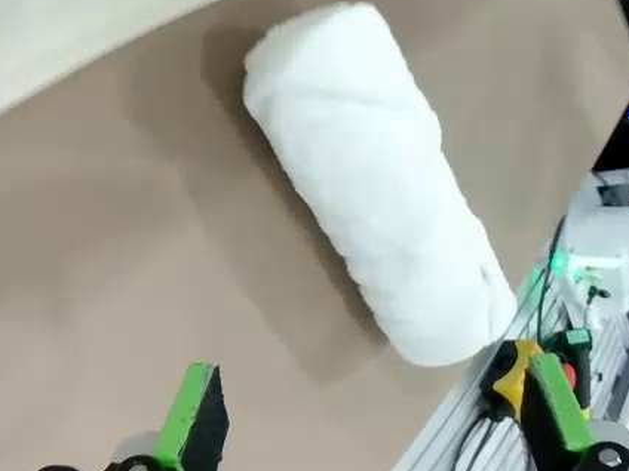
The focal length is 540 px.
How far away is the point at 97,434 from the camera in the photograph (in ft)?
0.755

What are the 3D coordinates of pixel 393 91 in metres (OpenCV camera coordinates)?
(0.038, -0.070, 0.252)

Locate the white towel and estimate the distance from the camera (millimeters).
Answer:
[374, 224], 269 millimeters

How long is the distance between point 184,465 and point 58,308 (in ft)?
0.488

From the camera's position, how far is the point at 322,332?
31.5 cm

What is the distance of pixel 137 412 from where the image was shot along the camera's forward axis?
24.4 cm

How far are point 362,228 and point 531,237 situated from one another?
10.32 inches

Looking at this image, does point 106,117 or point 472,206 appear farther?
point 472,206

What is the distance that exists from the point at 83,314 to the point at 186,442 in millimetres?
146

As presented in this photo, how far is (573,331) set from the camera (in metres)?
0.735

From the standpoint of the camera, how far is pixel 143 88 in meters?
0.256

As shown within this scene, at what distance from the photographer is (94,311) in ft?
0.772

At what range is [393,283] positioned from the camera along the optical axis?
28.4 cm

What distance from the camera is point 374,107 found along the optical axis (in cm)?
24.8

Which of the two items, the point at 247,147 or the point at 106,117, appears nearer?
the point at 106,117

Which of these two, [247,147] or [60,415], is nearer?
[60,415]

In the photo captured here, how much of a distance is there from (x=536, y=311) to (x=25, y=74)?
0.714 metres

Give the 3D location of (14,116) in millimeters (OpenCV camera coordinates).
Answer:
(-138, -53, 216)
